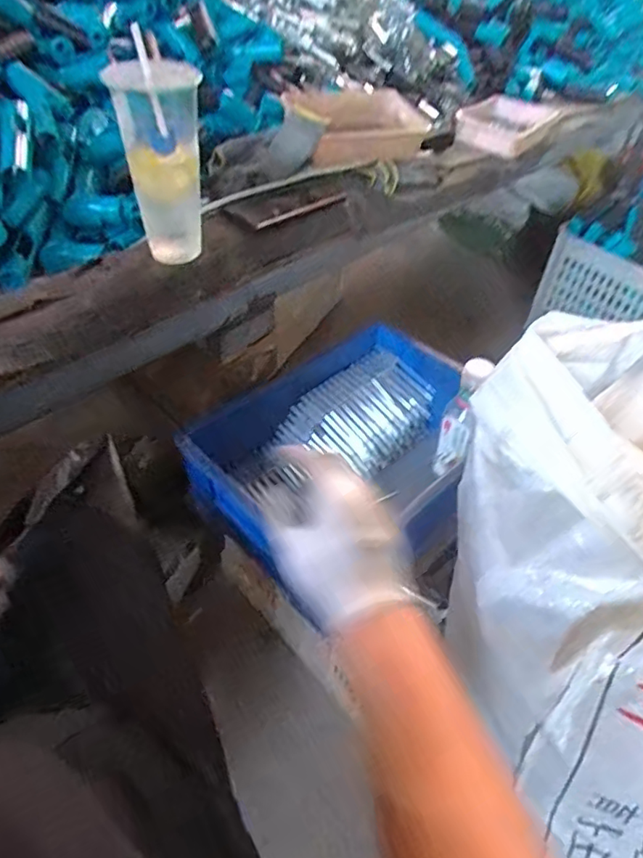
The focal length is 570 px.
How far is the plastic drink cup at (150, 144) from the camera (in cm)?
58.0
